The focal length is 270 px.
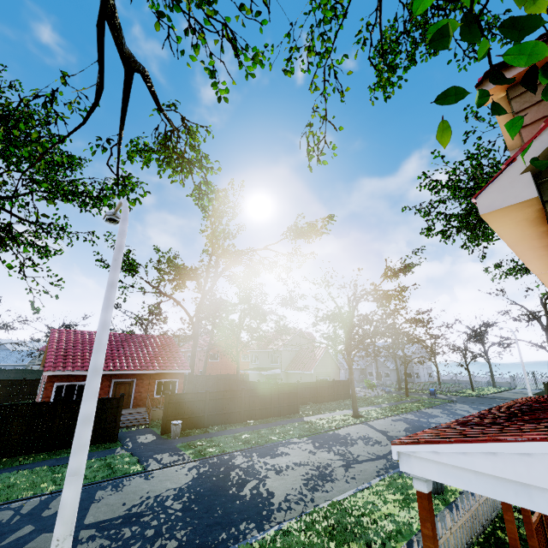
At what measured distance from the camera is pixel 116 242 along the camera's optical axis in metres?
5.79

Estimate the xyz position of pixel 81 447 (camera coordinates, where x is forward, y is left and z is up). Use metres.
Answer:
(4.63, 3.25, -2.93)

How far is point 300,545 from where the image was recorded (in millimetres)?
7121

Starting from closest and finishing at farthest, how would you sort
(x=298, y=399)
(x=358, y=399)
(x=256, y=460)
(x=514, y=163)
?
(x=514, y=163) < (x=256, y=460) < (x=298, y=399) < (x=358, y=399)

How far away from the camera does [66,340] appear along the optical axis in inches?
902

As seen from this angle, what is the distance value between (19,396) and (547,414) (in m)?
42.4

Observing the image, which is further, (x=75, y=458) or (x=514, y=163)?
(x=75, y=458)

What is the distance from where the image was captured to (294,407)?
981 inches

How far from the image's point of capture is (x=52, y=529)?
7.96m

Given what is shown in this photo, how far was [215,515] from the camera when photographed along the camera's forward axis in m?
8.75

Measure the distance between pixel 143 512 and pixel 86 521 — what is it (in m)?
1.58

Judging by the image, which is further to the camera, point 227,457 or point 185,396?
point 185,396

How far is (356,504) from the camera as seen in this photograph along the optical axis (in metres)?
9.35

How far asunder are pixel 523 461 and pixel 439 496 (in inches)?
395

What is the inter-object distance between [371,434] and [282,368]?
22.2 m

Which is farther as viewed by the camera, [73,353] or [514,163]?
[73,353]

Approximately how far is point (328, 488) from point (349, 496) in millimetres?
936

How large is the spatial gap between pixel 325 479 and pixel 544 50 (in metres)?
14.1

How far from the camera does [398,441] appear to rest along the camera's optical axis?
3.55m

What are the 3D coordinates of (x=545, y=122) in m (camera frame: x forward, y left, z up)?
(2.83, -2.80, 1.56)

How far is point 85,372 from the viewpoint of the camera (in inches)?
796

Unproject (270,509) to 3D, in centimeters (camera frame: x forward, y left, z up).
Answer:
(920, 13, -789)

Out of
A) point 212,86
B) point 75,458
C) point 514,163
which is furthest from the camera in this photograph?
point 212,86
